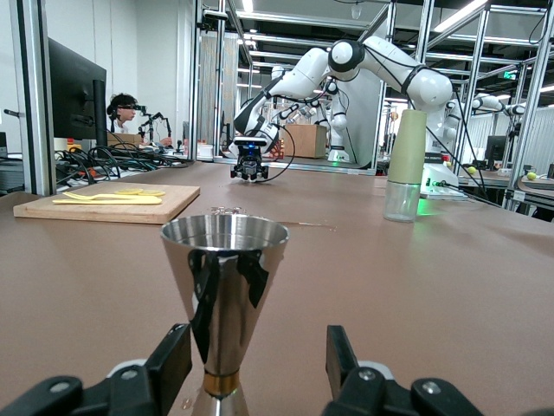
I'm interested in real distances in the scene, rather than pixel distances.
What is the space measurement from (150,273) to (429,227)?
1.835 feet

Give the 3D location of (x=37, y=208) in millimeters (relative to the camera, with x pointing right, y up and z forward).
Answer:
(-389, 5, 534)

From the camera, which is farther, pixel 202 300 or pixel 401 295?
pixel 401 295

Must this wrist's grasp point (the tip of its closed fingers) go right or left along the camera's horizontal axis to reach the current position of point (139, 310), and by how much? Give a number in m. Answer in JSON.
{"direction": "left", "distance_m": 0.109}

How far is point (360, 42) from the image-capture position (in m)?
1.135

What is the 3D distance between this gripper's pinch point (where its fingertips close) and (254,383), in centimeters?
6.4

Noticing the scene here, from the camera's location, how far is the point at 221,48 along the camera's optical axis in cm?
221.4

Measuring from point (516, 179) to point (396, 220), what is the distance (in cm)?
150.9

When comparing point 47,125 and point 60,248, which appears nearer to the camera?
point 60,248

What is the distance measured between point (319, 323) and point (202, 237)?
18.3 cm

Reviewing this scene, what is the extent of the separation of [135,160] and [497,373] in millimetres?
1430

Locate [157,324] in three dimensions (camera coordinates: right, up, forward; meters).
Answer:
(-0.097, -0.090, 0.265)

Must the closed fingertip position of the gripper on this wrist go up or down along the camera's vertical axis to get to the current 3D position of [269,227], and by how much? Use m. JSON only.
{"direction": "up", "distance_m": 0.056}

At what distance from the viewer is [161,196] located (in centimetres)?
70.2

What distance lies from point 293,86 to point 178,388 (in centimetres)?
122.5

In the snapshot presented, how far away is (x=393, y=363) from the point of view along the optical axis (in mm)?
240

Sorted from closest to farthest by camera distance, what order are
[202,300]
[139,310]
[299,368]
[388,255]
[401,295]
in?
[202,300]
[299,368]
[139,310]
[401,295]
[388,255]

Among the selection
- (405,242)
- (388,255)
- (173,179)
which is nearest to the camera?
(388,255)

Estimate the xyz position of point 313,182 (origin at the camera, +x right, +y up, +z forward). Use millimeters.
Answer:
(137, 118, 1352)

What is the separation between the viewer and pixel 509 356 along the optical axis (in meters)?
0.258

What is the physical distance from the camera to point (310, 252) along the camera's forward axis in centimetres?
47.3

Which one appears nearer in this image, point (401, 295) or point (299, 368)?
point (299, 368)

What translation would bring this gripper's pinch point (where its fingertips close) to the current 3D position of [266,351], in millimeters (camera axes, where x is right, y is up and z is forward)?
(0, -39, 78)

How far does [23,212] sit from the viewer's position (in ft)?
1.734

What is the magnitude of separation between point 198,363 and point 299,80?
1.171m

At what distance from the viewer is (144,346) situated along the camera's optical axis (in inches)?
9.32

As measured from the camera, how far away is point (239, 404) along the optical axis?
155mm
